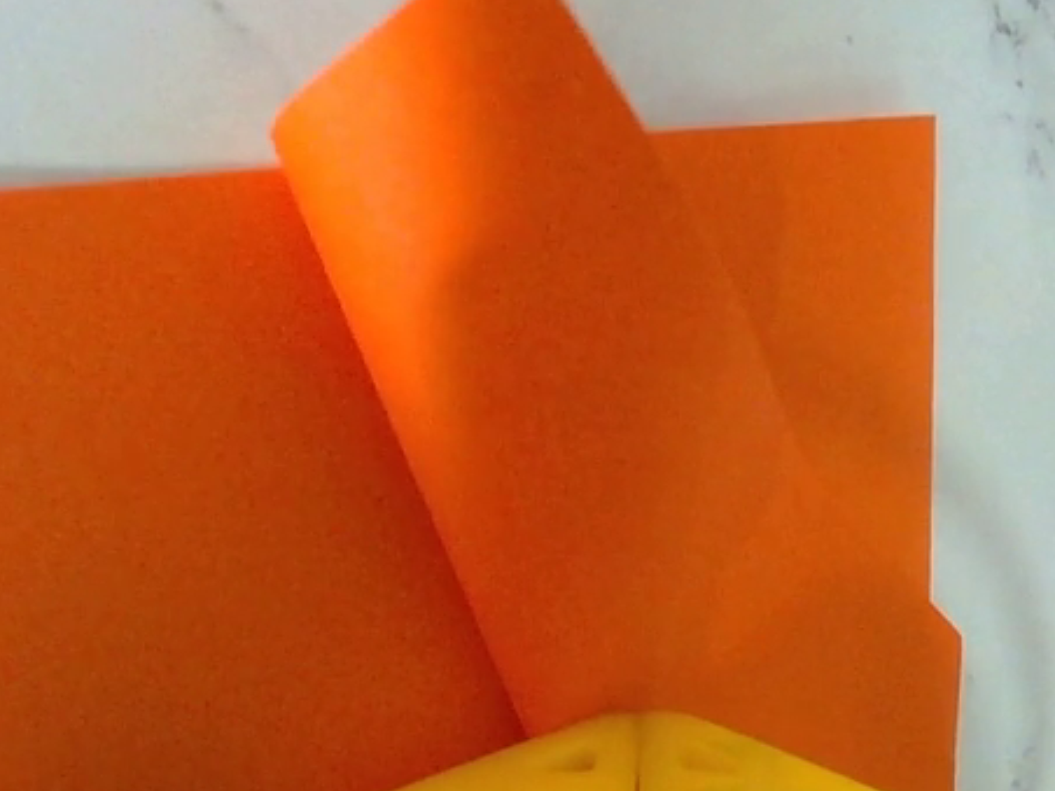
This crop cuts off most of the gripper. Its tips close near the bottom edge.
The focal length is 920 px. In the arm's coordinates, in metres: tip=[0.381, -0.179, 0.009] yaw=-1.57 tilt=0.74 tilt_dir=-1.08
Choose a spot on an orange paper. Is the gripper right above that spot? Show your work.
Orange paper: at (213, 610)
Where the gripper would land: (636, 756)
Gap right in the image ~ -0.040 m
Gap up in the image ~ 0.024 m
Image right, in the arm's axes = (cos(yaw), sin(yaw)) = (cos(-1.57), sin(-1.57)) = (0.001, -1.000)
Image up, in the arm's axes = (-sin(yaw), cos(yaw)) = (1.000, 0.001)
Move = gap right * image right + gap up * image up = -0.040 * (0.001, -1.000) + 0.024 * (1.000, 0.001) = (0.024, 0.040) m
New position = tip + move = (0.381, -0.179) + (0.024, 0.040) = (0.405, -0.139) m
Distance to move = sqrt(0.024**2 + 0.040**2) = 0.047 m
Lined up (within 0.02 m)? 0.047 >= 0.02, so no
